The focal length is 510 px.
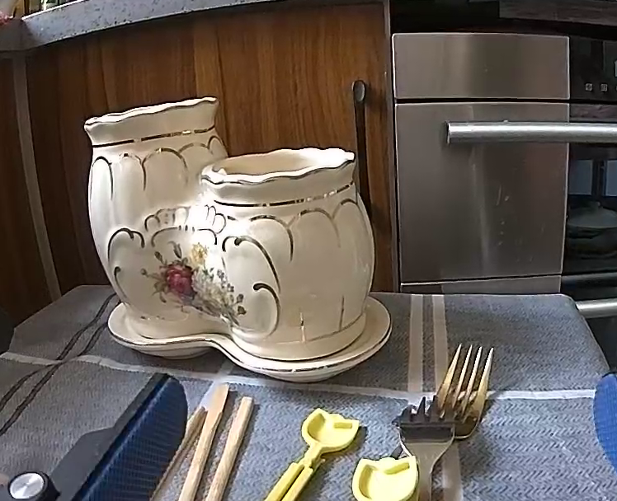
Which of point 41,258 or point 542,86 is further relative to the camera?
point 41,258

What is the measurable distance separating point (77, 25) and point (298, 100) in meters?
0.29

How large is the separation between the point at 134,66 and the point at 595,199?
1.869 ft

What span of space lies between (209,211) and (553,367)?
0.20 meters

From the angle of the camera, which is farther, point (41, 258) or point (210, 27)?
point (41, 258)

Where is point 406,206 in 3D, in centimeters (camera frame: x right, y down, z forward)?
(10.9, -5.0, 56.2)

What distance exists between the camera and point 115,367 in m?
0.31

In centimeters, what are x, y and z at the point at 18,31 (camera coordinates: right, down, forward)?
(-37.2, -26.3, 51.6)

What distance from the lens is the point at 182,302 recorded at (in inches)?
11.12

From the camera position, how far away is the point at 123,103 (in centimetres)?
56.6

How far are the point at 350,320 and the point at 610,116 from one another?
44.0 centimetres

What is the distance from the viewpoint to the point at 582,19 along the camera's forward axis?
56.4cm

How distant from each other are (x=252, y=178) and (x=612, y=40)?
1.575 ft

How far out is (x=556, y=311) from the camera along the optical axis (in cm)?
31.7

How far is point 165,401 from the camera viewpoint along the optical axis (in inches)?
4.08

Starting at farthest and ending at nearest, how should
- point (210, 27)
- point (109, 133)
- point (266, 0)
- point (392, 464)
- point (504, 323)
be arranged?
1. point (210, 27)
2. point (266, 0)
3. point (504, 323)
4. point (109, 133)
5. point (392, 464)

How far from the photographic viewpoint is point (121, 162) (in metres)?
0.26

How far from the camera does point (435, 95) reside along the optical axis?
1.699ft

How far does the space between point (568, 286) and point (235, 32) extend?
499mm

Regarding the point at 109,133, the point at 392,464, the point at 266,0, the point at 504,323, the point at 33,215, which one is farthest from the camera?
the point at 33,215

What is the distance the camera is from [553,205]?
53.8 cm

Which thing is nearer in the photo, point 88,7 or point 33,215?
point 88,7

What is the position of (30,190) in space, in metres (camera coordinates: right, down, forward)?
(-0.379, -0.077, 0.611)
